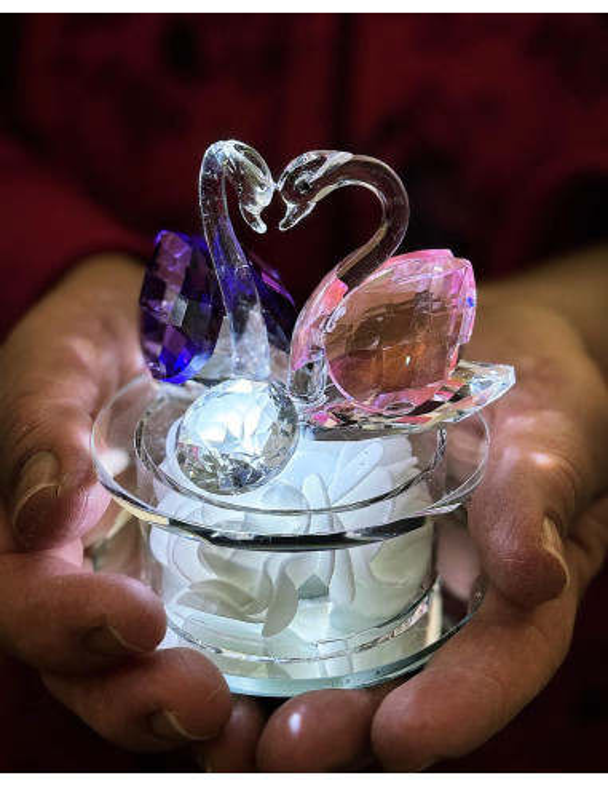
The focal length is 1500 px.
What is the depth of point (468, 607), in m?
0.32
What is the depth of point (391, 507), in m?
0.30
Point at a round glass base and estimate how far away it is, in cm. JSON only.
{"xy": [315, 655], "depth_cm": 30.7}
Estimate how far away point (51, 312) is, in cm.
39.0
